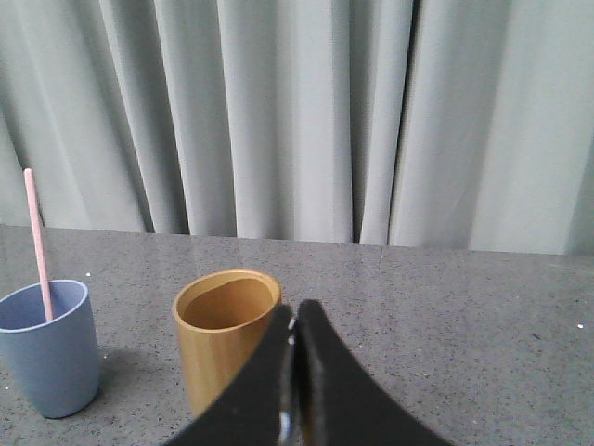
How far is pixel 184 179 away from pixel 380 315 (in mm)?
387

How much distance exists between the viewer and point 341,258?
657 mm

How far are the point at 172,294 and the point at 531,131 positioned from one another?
0.515 m

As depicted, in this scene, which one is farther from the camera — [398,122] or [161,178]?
[161,178]

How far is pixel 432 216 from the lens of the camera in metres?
0.666

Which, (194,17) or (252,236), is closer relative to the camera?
(194,17)

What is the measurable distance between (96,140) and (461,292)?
58.4 centimetres

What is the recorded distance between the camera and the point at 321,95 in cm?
62.7

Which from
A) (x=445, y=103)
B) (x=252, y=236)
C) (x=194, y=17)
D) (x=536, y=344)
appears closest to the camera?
(x=536, y=344)

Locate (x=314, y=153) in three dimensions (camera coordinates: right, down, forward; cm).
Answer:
(2.9, -8.5, 66.6)

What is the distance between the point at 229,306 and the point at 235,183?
355mm

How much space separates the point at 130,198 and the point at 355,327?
1.508 feet

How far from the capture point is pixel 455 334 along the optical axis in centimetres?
49.1

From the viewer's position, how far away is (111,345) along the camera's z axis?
50.4 centimetres

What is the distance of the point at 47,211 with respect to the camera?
82.3 centimetres

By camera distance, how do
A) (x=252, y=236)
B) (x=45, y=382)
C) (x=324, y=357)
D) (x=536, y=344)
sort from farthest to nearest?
1. (x=252, y=236)
2. (x=536, y=344)
3. (x=45, y=382)
4. (x=324, y=357)

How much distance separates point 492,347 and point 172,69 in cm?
54.6

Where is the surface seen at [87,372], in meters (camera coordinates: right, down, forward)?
(-0.183, 0.142, 0.409)

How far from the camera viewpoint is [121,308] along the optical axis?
0.573m

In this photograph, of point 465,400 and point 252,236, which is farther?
point 252,236

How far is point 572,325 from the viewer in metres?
0.493

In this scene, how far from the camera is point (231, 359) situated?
318 millimetres

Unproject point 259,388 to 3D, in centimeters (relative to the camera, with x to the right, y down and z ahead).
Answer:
(-0.6, 2.9, 7.6)
